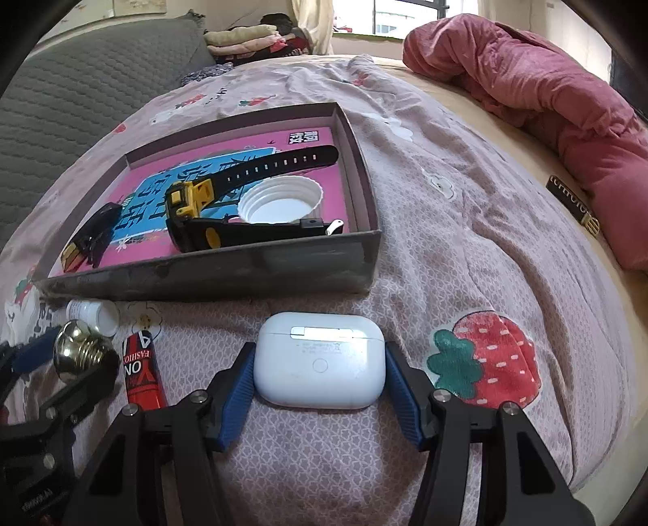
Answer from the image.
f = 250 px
[request] Find the true width of the white case near x=311, y=360.
[reply] About 5.5cm
